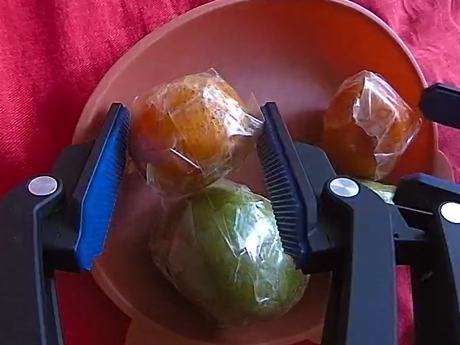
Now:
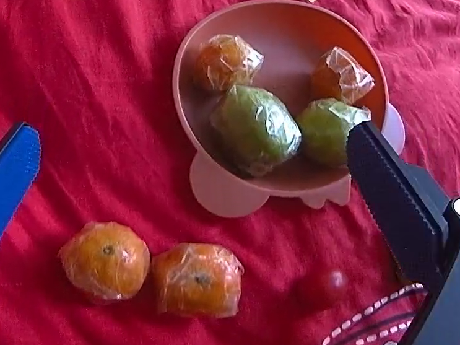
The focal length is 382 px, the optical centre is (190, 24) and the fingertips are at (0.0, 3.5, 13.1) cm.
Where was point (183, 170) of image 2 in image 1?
[114, 342]
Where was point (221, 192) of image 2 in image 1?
out of view
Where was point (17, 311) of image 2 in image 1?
out of view
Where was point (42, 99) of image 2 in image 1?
out of view
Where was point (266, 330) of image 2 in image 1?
out of view
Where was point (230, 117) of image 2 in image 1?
[187, 268]
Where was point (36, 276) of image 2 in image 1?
out of view
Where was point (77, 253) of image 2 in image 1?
out of view
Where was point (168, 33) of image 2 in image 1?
[58, 86]
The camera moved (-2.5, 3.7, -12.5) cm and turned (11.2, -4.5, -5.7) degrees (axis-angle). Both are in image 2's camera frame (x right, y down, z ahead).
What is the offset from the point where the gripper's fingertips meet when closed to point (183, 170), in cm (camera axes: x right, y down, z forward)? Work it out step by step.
Same point in image 1: (114, 342)
Lens distortion: too large to triangulate
Depth ~ 19.9 cm
Right of the camera ~ -0.4 cm
Down from the camera ~ 8.0 cm
Offset = (right, down, depth) - fingertips = (-0.4, 8.0, 19.9) - (0.0, 3.5, 13.1) = (-0.4, 4.5, 6.8) cm
Between the fingers? no
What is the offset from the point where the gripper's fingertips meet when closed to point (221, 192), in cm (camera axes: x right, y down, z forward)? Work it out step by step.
Same point in image 1: out of view, so can't triangulate
Depth ~ 19.1 cm
Right of the camera ~ 1.7 cm
Down from the camera ~ 9.1 cm
Offset = (right, down, depth) - fingertips = (1.7, 9.1, 19.1) - (0.0, 3.5, 13.1) = (1.7, 5.6, 6.0) cm
Between the fingers? no
